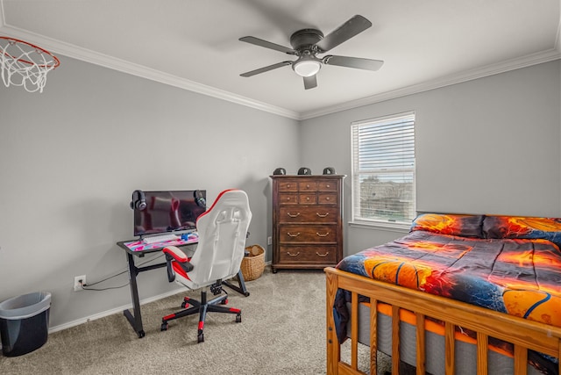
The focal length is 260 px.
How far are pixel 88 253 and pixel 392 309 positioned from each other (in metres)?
2.65

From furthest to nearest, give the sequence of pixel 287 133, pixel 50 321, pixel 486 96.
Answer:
pixel 287 133
pixel 486 96
pixel 50 321

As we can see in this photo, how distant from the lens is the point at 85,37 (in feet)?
7.32

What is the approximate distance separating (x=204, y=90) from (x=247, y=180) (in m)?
1.34

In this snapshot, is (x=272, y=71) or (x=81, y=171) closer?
(x=81, y=171)

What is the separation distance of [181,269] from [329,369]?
4.41 feet

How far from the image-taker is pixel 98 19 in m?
2.00

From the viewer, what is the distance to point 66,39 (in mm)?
2252

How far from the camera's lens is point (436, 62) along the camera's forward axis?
2768 mm

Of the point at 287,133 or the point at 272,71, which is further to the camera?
the point at 287,133

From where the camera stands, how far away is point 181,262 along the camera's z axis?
2123 mm

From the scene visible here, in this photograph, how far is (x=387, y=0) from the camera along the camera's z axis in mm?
1810

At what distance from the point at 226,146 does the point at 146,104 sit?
109cm

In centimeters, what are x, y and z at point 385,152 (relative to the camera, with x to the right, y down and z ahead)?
(152, -51, 382)

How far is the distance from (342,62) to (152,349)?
2729mm

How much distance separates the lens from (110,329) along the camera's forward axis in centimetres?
233

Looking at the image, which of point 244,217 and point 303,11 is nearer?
point 303,11

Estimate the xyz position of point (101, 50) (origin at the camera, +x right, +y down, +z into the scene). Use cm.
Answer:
(-166, -127, 244)

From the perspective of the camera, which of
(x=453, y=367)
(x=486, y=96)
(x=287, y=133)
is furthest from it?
(x=287, y=133)

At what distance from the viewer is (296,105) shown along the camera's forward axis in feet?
13.9

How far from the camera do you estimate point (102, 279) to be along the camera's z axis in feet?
8.43

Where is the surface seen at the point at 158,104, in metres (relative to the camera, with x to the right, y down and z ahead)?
(-1.38, -0.94, 2.97)

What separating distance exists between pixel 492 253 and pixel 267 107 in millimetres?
3333
